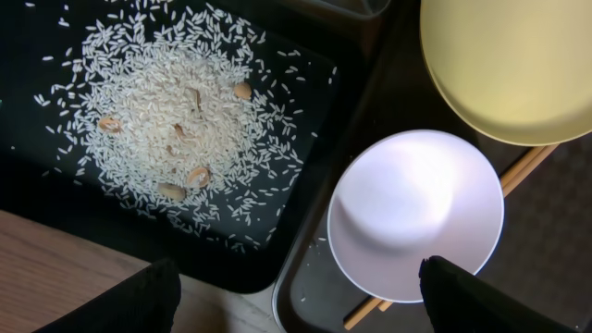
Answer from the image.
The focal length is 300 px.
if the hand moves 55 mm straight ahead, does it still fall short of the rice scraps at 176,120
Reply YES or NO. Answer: YES
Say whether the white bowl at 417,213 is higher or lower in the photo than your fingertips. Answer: The white bowl at 417,213 is higher in the photo.
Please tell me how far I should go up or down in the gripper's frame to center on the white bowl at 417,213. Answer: The TCP, moving up or down in the gripper's own frame to center on the white bowl at 417,213, needs to go 70 mm down.
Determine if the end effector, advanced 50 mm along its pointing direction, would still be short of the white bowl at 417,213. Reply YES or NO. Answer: YES
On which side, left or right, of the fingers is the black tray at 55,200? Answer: The black tray at 55,200 lies to the gripper's left.
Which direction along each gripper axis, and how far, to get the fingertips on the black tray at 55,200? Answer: Move the gripper 177 mm to the left, 45 mm down and 114 mm forward.
